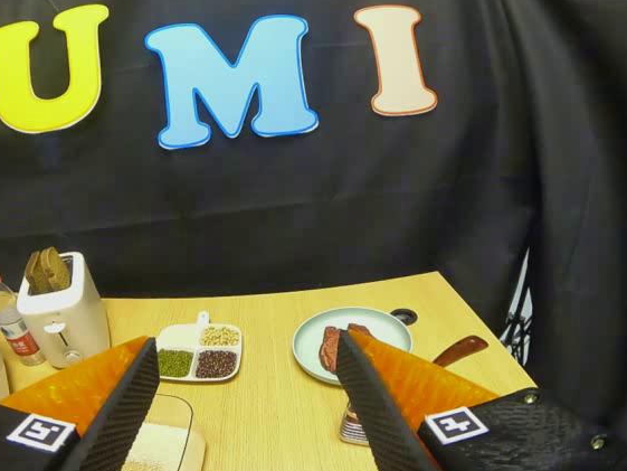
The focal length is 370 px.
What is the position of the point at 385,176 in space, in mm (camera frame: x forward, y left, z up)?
(833, -173, 154)

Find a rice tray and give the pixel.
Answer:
(163,457)

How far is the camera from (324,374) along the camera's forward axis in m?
0.540

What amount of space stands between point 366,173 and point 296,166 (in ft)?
0.546

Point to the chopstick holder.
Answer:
(354, 430)

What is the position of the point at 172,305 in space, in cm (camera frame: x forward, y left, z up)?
(73.4, 30.1, -18.4)

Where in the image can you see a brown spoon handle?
[458, 354]

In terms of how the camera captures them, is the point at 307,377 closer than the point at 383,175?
Yes

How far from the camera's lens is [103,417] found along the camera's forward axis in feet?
0.245

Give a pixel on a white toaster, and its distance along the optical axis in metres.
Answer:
(62, 307), 0.448 metres

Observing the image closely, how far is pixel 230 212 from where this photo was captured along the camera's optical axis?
784 millimetres

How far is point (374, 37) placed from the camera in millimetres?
694

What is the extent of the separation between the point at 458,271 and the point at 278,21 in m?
0.844

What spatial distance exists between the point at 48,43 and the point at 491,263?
127.1 centimetres

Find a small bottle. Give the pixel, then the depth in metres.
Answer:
[8,323], 0.425 metres

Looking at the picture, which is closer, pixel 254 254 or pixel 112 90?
pixel 112 90

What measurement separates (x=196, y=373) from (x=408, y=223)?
633mm

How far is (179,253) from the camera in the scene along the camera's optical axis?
31.21 inches

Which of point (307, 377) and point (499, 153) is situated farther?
point (499, 153)

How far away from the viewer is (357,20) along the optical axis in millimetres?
672

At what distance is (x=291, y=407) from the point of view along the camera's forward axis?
1.585ft

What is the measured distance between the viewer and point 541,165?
2.431 feet
